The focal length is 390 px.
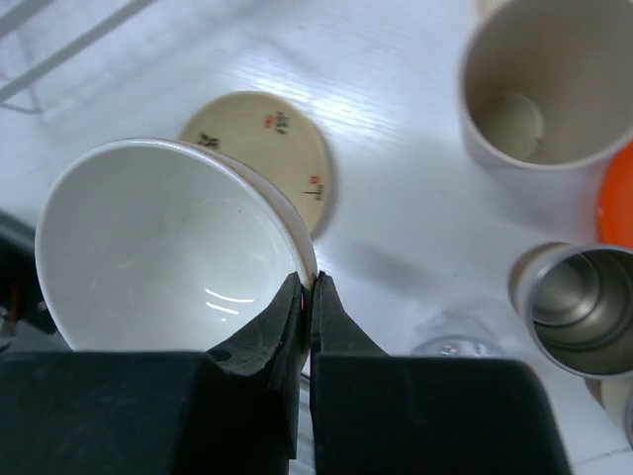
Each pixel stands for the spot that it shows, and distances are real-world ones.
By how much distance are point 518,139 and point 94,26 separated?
0.414 m

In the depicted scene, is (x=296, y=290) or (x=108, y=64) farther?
(x=108, y=64)

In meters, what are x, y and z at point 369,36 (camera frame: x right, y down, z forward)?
(0.038, -0.165, 0.321)

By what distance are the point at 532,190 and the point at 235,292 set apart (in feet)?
0.784

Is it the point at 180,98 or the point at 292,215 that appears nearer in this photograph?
the point at 292,215

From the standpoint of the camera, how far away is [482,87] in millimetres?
278

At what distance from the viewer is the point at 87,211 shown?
0.506ft

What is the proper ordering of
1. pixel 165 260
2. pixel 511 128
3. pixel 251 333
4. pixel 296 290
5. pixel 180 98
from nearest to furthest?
pixel 251 333 < pixel 296 290 < pixel 165 260 < pixel 511 128 < pixel 180 98

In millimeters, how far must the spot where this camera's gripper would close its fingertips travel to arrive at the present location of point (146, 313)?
86

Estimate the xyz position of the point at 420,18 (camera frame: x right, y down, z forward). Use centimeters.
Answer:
(7.8, -17.4, 31.0)

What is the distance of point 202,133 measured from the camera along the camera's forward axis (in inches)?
14.02

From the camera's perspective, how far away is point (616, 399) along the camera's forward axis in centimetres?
22.9

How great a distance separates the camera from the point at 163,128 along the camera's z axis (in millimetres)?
375

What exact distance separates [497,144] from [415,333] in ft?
0.543

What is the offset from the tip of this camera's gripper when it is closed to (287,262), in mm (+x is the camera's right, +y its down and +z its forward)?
(-11, -6, 28)

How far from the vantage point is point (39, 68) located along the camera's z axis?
390 millimetres

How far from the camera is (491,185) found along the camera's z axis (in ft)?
1.003

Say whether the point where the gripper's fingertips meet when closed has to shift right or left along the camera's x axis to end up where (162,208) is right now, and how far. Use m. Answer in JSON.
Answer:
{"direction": "left", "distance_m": 0.067}

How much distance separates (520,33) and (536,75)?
5.5cm

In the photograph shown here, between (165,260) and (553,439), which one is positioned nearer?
(553,439)

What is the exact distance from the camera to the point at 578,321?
0.953ft

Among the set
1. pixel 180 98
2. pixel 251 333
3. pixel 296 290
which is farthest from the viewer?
pixel 180 98

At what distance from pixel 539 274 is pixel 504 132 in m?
0.125

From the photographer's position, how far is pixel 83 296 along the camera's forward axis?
166 millimetres

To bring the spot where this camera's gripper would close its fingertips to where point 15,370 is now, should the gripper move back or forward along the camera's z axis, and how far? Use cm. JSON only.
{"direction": "back", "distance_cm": 11.6}

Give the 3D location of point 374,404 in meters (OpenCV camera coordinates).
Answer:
(0.004, 0.014, 0.031)

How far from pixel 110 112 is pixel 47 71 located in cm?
8.7
